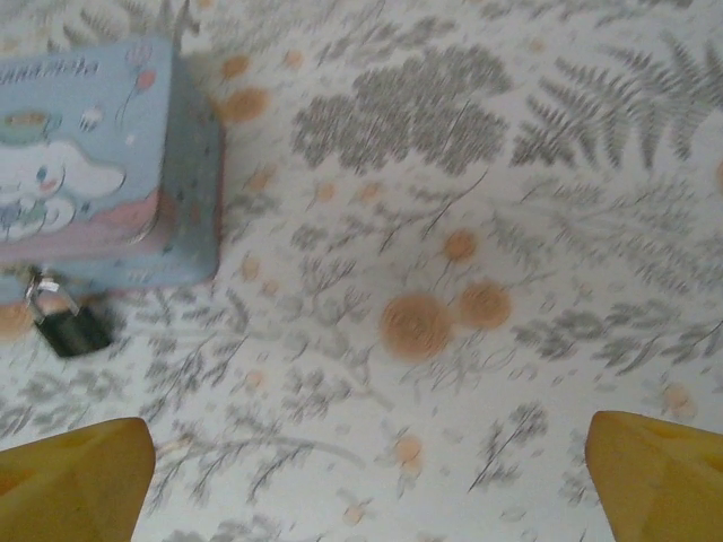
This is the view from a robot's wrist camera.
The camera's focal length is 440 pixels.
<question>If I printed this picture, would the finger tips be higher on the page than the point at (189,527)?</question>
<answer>yes</answer>
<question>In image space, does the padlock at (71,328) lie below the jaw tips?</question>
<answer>no</answer>
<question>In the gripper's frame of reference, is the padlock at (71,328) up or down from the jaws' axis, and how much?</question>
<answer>2.5 inches down</answer>
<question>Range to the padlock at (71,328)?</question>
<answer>9.8 inches</answer>
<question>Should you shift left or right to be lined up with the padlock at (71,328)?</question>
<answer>left</answer>
